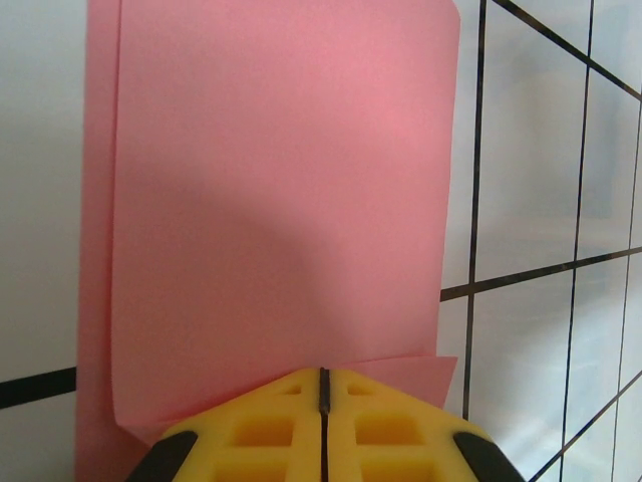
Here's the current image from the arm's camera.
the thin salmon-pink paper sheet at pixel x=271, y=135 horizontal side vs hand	Left.
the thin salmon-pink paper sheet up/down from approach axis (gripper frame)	6 cm up.
